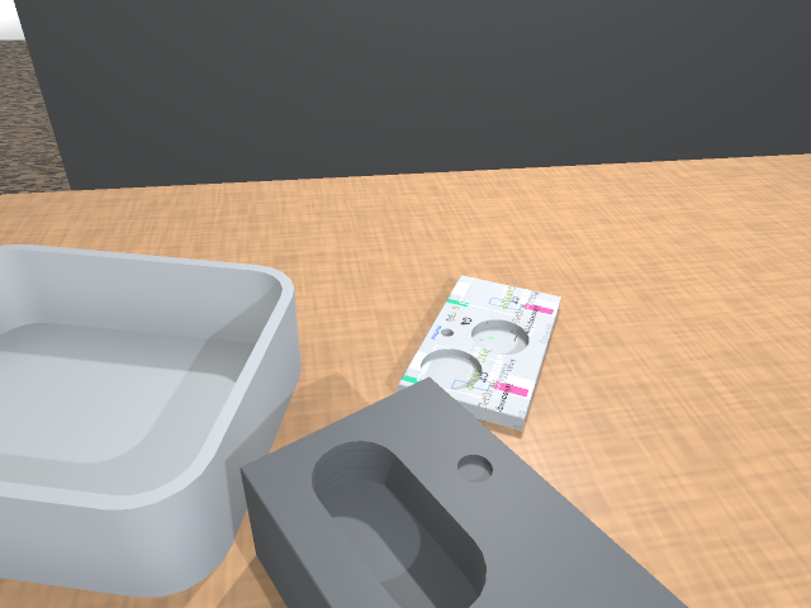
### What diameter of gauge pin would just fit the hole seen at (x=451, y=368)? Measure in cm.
~3.8 centimeters

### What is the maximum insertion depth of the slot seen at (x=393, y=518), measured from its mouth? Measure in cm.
~2.5 centimeters

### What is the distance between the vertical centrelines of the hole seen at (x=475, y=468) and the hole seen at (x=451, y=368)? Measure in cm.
~12.1 centimeters

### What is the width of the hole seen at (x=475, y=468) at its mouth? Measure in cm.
~1.5 centimeters

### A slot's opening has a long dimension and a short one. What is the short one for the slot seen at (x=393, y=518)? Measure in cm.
~3.8 centimeters

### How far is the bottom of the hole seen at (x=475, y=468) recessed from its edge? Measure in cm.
~0.3 centimeters

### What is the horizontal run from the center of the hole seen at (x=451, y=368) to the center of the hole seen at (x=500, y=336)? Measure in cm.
~4.8 centimeters

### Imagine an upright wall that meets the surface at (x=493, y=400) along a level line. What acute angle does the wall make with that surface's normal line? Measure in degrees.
~0 degrees

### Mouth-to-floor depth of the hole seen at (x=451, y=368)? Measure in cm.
~0.5 centimeters

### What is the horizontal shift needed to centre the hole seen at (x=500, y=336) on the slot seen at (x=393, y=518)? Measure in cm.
~19.2 centimeters

